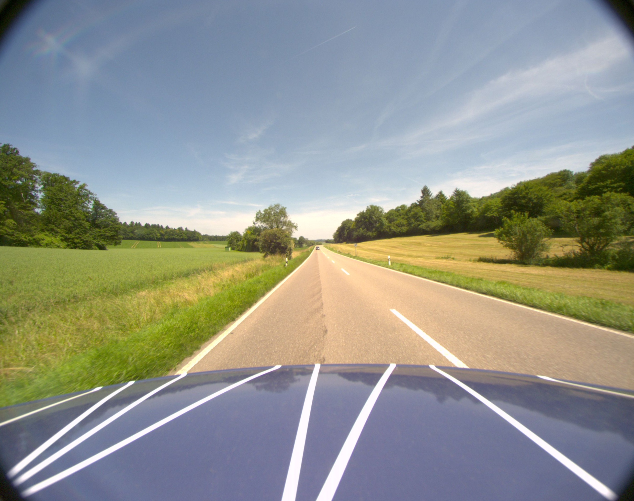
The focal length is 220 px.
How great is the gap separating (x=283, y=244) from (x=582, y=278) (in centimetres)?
3072

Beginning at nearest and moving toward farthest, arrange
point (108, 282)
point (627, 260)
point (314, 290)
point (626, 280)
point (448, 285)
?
point (314, 290) → point (448, 285) → point (108, 282) → point (626, 280) → point (627, 260)

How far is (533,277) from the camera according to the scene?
53.4 feet

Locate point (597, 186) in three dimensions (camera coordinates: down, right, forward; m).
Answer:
(-13.48, 56.43, 45.01)

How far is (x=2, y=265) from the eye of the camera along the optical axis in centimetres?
1455

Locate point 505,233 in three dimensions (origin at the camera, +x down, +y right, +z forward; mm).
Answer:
(-2540, 24367, 28969)

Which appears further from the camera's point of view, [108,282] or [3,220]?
[3,220]

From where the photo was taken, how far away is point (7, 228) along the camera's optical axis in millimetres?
56039

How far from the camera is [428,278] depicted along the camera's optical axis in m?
11.6

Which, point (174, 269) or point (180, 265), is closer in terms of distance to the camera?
point (174, 269)

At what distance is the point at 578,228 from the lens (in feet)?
73.7

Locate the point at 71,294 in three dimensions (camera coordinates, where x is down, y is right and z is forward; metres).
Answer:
(1.81, -10.71, 9.67)

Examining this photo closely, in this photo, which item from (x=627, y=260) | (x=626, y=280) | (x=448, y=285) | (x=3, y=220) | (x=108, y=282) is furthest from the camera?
(x=3, y=220)

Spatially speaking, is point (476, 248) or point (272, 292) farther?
point (476, 248)

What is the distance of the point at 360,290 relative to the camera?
9.00m

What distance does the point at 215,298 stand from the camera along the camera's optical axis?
1002cm

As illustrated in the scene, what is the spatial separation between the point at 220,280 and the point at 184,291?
7.28ft

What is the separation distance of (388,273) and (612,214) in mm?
23463

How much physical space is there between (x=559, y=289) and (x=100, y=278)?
2537 centimetres

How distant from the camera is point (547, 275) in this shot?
17.4 meters

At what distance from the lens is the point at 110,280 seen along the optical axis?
12.5 m

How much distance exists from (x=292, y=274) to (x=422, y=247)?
65104 mm

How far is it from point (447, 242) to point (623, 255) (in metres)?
51.7
